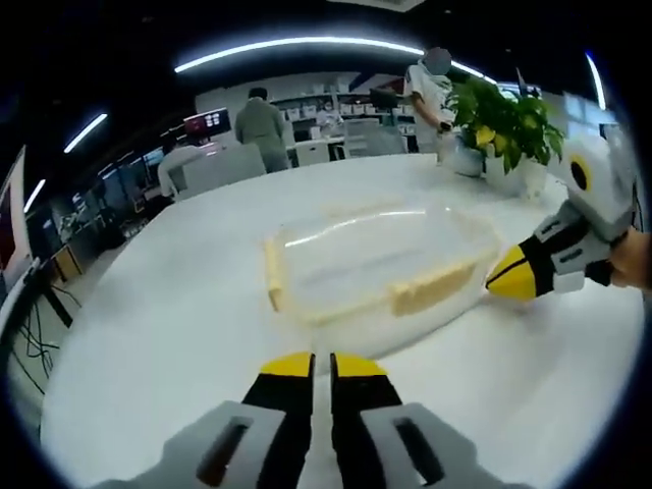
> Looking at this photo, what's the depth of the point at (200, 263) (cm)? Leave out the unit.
29.9
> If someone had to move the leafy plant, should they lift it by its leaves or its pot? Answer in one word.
Pot
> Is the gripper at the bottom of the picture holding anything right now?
No, there's nothing visible between its yellow-tipped fingers.
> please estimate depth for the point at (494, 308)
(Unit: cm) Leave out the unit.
15.5
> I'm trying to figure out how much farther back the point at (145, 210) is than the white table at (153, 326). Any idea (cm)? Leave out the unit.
310.1
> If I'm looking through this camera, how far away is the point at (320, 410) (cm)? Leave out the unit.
11.6
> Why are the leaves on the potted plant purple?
They're green, not purple.
